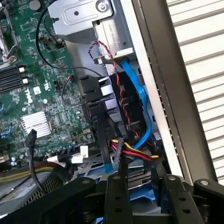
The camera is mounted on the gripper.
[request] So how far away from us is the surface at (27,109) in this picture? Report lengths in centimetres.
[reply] ~35.4 centimetres.
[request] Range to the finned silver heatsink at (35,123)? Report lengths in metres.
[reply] ~0.346 metres.
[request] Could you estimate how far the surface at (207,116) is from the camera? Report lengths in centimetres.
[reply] ~35.9 centimetres.
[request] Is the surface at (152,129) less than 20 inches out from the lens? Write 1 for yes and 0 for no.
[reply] 1
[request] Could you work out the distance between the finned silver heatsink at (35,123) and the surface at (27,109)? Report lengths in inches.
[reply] ~1.3 inches.
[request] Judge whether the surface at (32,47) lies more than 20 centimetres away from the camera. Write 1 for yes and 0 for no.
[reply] 1
